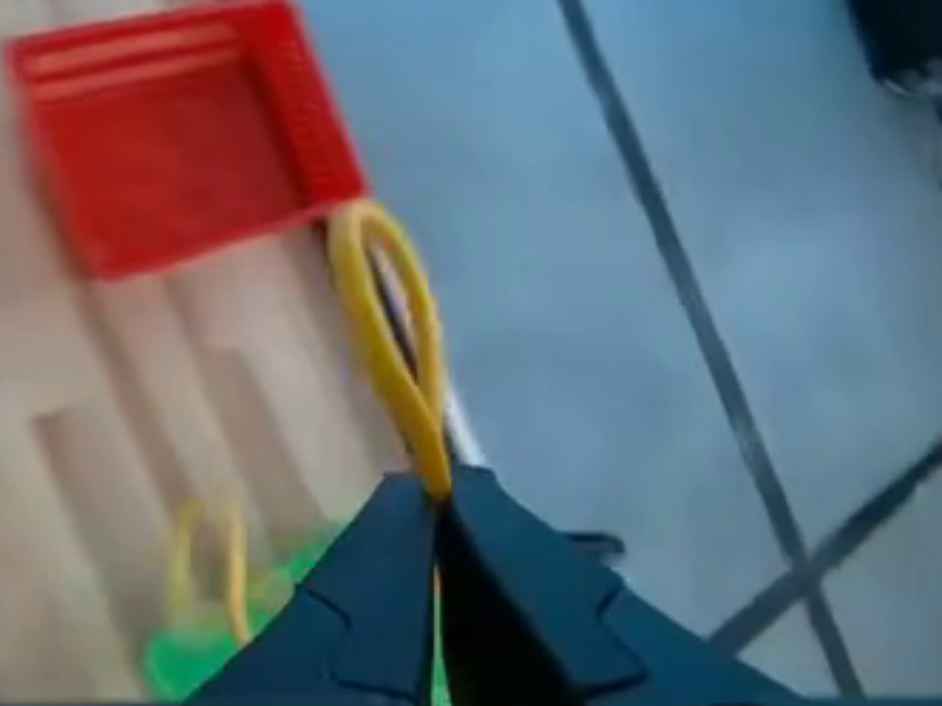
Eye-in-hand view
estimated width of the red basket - 14.8 cm
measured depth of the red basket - 48.2 cm
